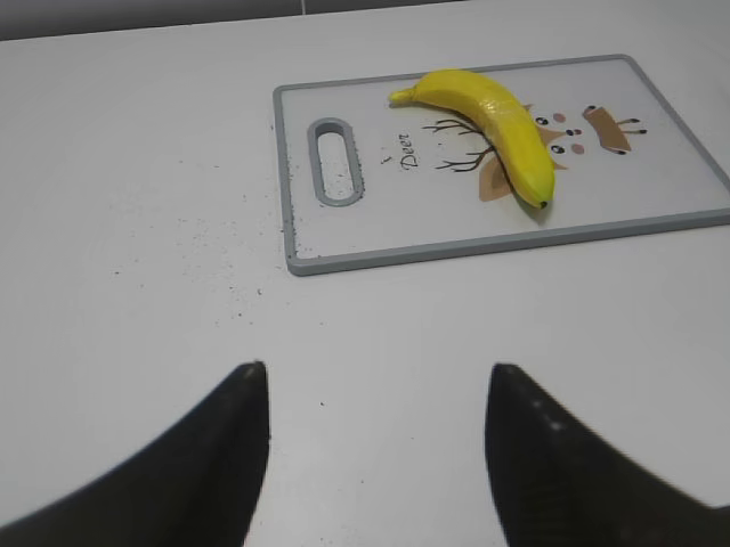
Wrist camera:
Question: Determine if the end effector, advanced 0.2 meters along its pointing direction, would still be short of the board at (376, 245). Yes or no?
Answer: Yes.

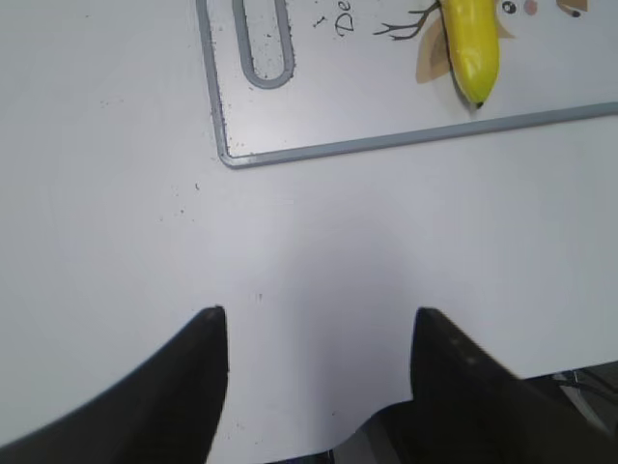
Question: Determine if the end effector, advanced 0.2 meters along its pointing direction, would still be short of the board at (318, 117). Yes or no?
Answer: Yes.

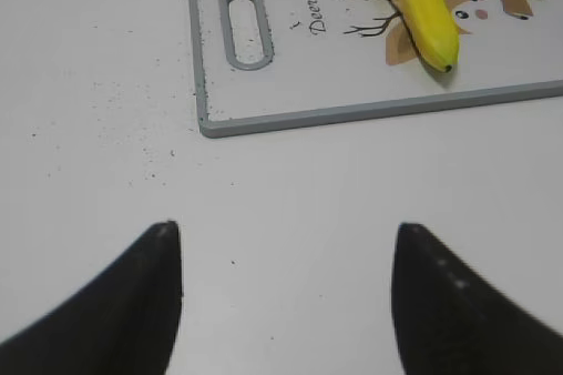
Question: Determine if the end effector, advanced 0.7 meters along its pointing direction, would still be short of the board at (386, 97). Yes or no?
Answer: No.

